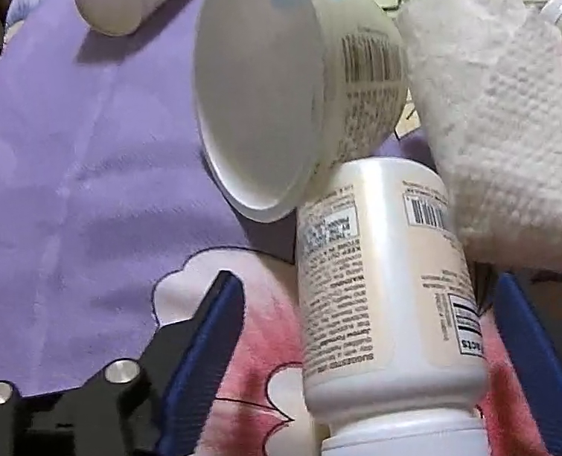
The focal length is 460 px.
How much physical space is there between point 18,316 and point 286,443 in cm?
11.8

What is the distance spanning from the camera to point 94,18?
0.259m

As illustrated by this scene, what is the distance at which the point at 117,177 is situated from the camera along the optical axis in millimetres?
197

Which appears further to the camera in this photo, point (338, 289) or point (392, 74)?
point (392, 74)

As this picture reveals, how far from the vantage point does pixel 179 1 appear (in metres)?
0.283

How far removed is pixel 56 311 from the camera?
0.164 meters

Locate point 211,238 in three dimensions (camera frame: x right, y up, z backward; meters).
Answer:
(-0.026, -0.004, -0.171)

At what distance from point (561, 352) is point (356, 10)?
10.6 centimetres

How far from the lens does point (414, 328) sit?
9.4 centimetres

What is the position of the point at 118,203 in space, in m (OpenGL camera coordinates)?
(-0.070, 0.009, -0.188)

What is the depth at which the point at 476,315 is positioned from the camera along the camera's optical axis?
104mm

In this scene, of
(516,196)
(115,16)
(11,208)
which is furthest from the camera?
(115,16)

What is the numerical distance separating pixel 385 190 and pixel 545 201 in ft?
0.153

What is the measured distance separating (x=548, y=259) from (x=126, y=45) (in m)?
0.257

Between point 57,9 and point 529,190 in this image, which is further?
point 57,9

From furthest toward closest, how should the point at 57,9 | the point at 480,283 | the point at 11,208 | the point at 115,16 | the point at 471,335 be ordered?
1. the point at 57,9
2. the point at 115,16
3. the point at 11,208
4. the point at 480,283
5. the point at 471,335

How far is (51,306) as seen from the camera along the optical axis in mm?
165

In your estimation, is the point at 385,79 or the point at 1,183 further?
the point at 1,183

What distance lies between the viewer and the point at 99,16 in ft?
0.843

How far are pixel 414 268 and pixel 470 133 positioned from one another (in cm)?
5.6

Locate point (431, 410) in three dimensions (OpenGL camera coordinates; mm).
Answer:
(30, -39, -87)

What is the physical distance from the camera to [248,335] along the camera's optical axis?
149 mm

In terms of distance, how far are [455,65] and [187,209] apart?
0.115m
